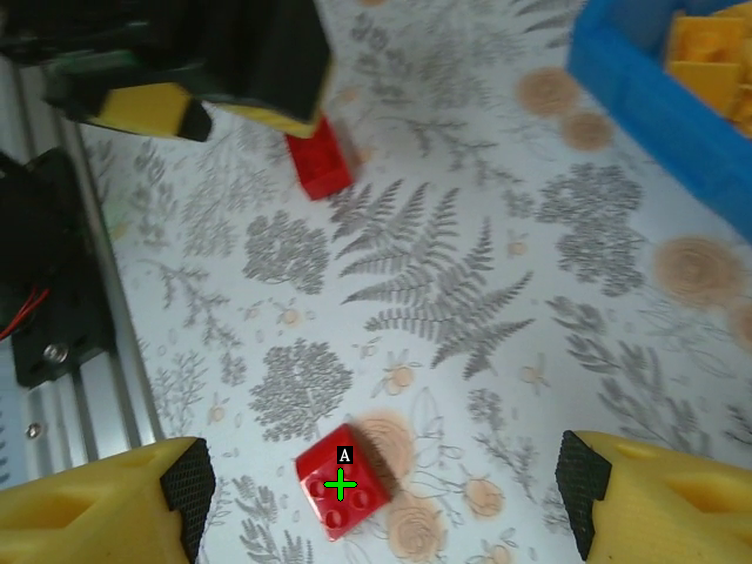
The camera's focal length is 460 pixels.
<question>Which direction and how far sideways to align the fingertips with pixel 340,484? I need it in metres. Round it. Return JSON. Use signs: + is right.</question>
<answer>{"right_m": -0.02}</answer>
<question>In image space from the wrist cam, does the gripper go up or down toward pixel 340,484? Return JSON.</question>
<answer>{"result": "down"}</answer>
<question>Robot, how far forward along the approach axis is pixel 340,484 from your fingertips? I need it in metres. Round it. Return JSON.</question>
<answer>{"result_m": 0.09}</answer>
